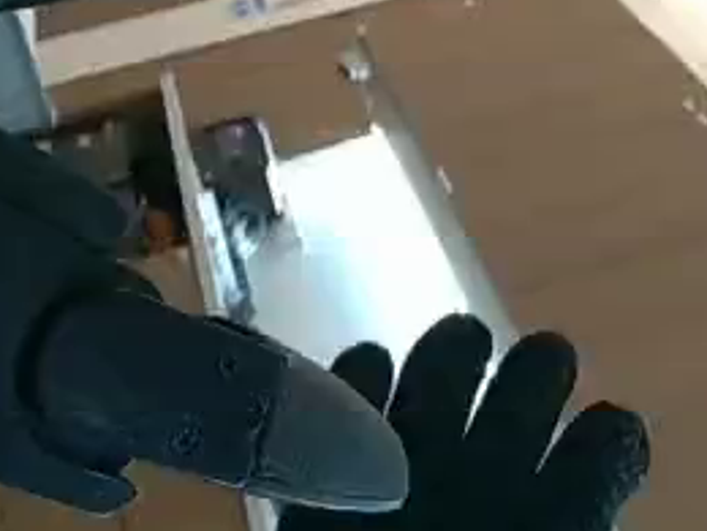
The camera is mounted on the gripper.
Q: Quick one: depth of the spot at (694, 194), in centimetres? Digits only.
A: 303.2
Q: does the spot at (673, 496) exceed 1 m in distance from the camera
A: Yes.
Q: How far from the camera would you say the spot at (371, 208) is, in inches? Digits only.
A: 133.0
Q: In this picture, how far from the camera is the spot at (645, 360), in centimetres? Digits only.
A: 265.5
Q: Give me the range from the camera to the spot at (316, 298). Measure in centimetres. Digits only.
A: 316.1
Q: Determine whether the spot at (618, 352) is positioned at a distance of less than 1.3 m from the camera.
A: No.
